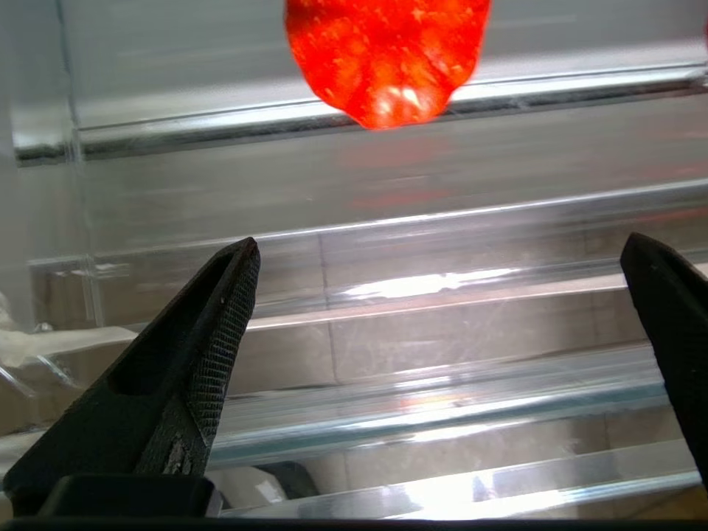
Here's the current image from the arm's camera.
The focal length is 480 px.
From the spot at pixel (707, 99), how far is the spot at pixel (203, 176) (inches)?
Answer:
about 13.3 in
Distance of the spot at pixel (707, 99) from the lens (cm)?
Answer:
about 29.8 cm
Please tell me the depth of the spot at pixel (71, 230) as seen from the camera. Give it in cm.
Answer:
about 32.2 cm
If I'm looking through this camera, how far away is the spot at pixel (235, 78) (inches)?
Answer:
about 10.4 in
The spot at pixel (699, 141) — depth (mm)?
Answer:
about 296 mm
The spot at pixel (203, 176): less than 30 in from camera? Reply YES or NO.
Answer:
YES
